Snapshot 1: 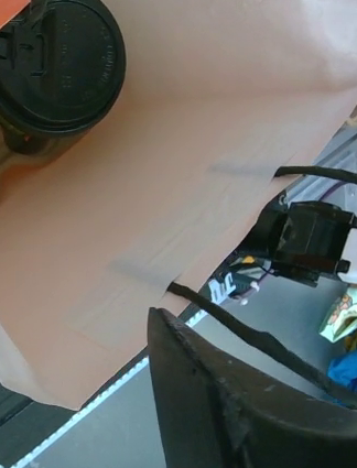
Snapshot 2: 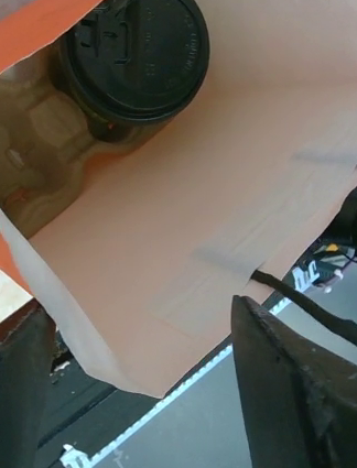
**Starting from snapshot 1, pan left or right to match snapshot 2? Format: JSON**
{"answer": "left"}

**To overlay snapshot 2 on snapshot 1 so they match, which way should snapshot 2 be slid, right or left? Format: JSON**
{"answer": "left"}

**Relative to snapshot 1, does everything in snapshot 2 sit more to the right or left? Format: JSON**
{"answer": "right"}

